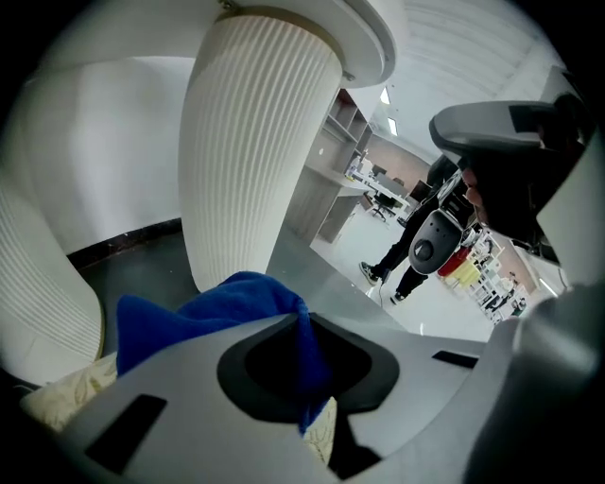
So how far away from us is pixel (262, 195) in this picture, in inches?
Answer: The depth is 10 inches.
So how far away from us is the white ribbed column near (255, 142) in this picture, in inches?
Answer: The depth is 7 inches.
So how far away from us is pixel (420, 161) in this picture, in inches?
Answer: The depth is 135 inches.
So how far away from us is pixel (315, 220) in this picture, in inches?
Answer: The depth is 38 inches.
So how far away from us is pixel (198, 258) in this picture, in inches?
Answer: The depth is 13 inches.
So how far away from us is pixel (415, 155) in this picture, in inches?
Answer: The depth is 136 inches.
